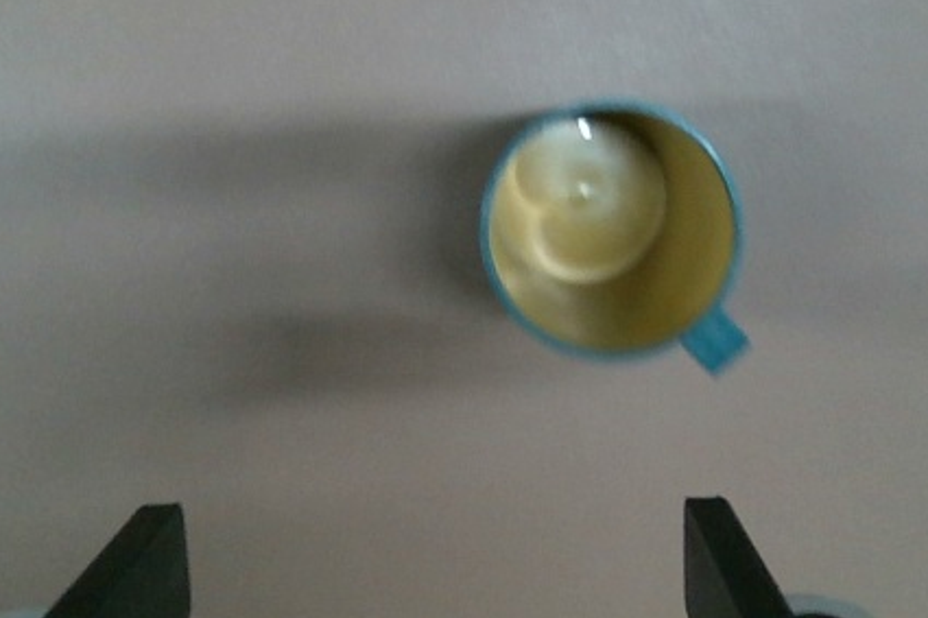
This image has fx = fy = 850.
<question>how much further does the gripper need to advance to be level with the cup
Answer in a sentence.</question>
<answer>The gripper's remaining advance to be level with the cup is 0.198 m.</answer>
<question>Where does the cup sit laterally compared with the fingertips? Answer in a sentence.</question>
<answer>The side offset from the fingertips to the cup works out to 0.060 m right.</answer>
